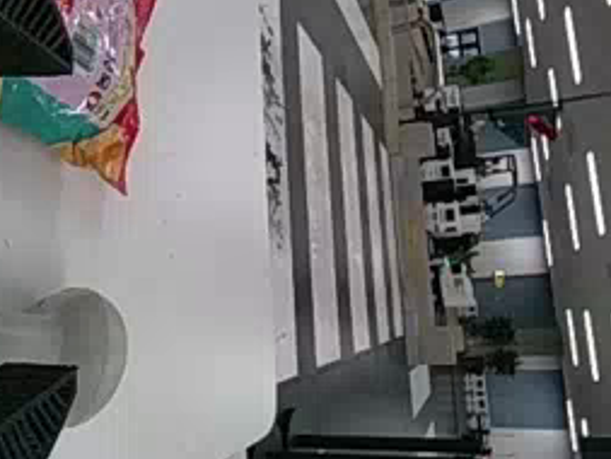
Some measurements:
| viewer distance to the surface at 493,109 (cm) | 637.7 |
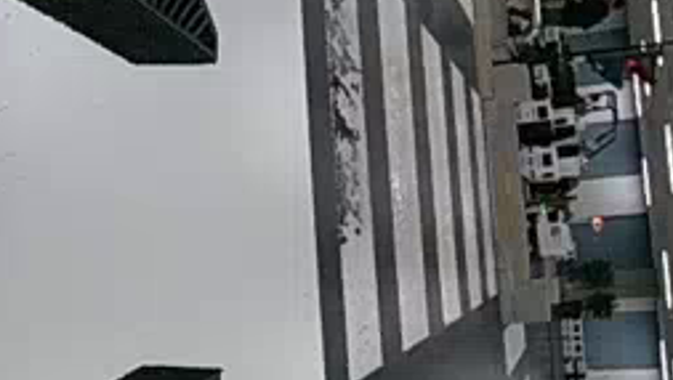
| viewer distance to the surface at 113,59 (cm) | 44.9 |
